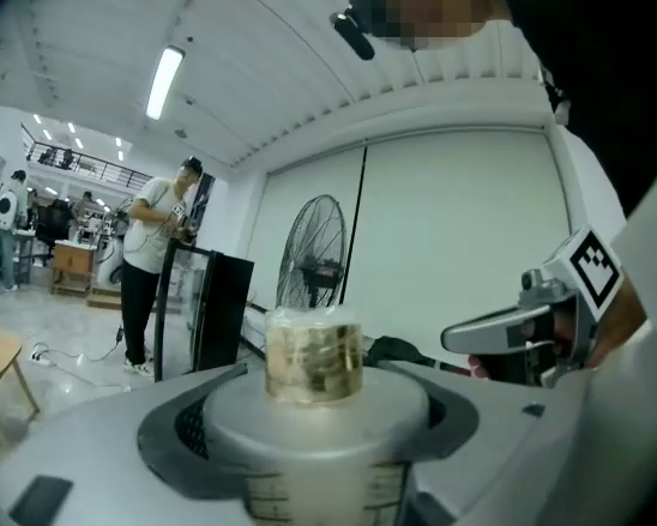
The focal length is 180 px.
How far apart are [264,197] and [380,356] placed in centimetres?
291.1

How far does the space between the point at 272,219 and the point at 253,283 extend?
101.8cm

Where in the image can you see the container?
(318, 509)

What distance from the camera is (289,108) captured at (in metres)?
1.908

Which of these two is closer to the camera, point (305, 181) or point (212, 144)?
point (305, 181)

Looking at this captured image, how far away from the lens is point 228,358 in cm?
144.6

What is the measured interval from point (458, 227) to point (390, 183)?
745 millimetres

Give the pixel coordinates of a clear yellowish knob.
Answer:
(312, 351)

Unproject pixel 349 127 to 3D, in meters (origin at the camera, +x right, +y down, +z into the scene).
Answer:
(0.250, -1.506, 1.755)

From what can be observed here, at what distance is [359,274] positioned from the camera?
5.414 feet

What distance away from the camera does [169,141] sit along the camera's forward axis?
7.840ft

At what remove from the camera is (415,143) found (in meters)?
1.542

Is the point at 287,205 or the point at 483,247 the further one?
the point at 287,205

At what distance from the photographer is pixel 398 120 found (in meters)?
1.488

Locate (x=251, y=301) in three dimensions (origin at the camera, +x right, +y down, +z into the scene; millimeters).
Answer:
(-1176, 583, 2565)

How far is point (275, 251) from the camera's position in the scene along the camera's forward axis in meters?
2.443

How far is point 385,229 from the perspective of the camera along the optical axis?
1.585 m

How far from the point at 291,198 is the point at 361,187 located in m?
1.083

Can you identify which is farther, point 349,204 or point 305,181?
point 305,181
